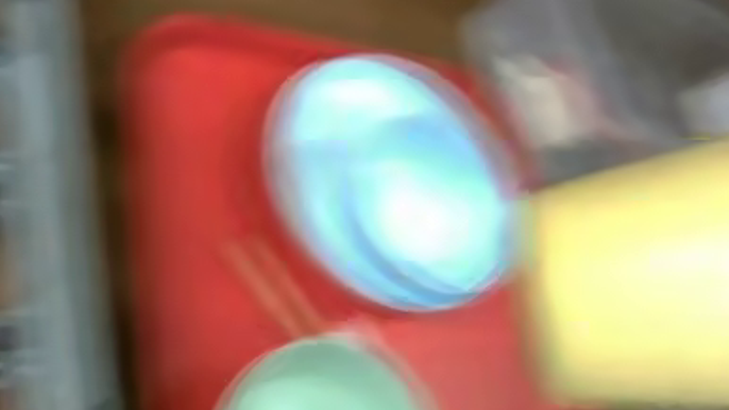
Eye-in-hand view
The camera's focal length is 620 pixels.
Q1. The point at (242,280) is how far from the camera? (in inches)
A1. roughly 13.7 inches

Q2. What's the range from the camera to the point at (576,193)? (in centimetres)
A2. roughly 14.6 centimetres

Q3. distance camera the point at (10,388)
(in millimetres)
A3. roughly 255 millimetres

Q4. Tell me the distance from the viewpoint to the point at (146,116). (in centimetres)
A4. roughly 35.6 centimetres

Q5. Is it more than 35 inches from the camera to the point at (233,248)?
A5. no

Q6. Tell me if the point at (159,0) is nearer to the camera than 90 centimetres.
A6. yes

